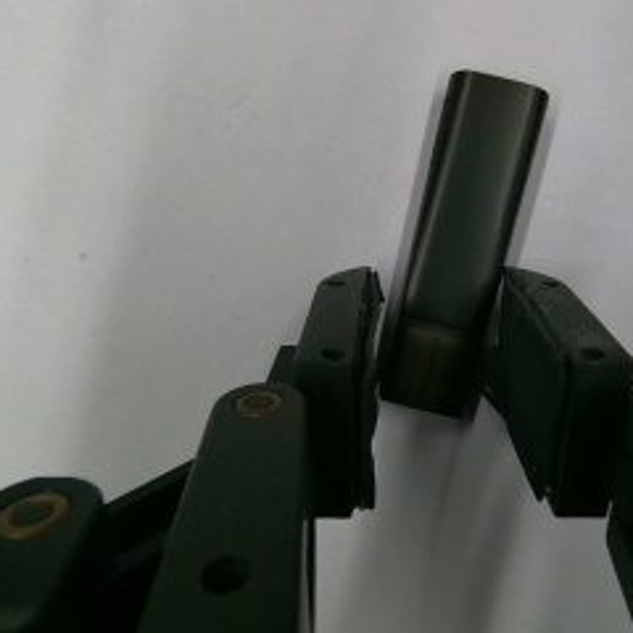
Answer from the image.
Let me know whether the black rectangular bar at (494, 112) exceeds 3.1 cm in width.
No.

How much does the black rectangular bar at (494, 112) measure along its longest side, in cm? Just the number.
5.5

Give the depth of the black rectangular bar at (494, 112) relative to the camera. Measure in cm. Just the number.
9.3

